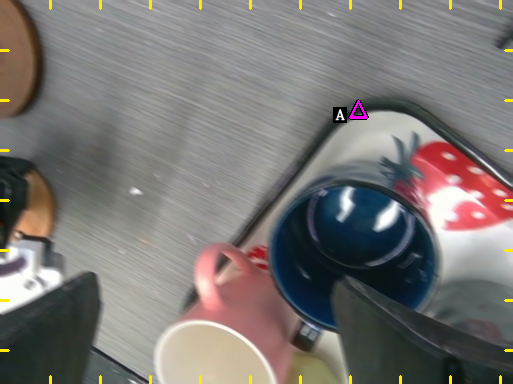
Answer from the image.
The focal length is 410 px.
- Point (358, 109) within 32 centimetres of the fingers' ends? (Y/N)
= Y
